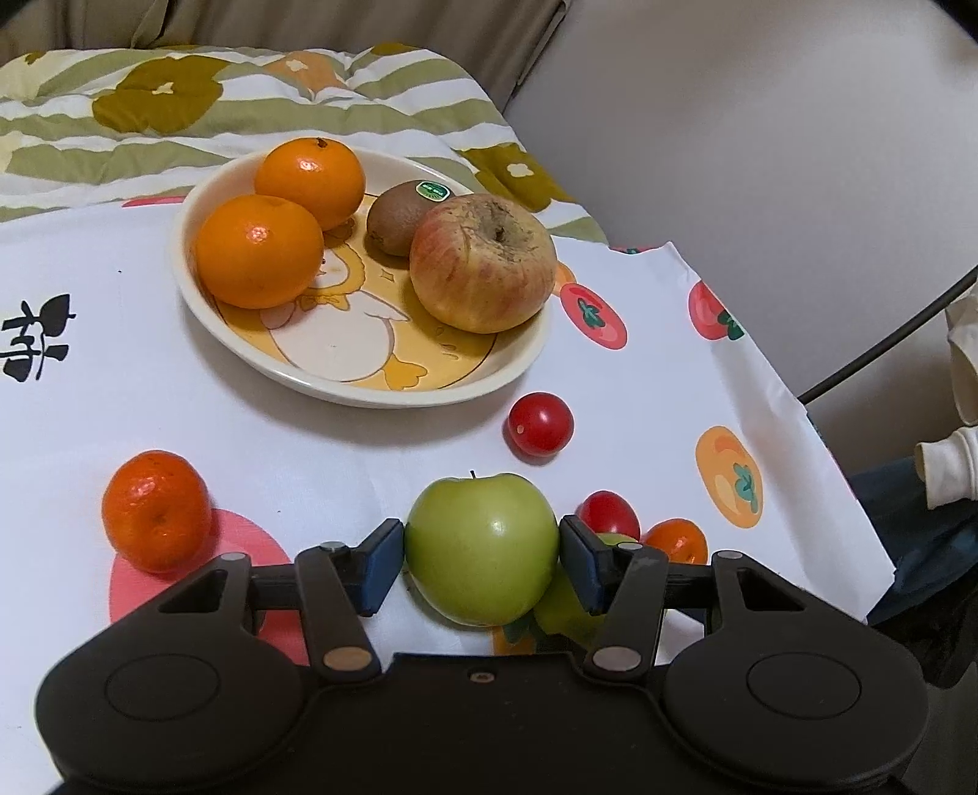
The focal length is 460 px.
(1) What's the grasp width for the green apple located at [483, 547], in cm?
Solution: approximately 5.0 cm
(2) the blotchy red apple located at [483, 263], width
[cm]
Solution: approximately 7.0 cm
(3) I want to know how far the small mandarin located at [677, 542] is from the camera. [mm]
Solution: approximately 202 mm
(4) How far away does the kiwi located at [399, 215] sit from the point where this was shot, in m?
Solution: approximately 0.222 m
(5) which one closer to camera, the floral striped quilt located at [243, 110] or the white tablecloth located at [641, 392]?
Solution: the white tablecloth
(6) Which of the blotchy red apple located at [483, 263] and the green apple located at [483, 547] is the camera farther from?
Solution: the blotchy red apple
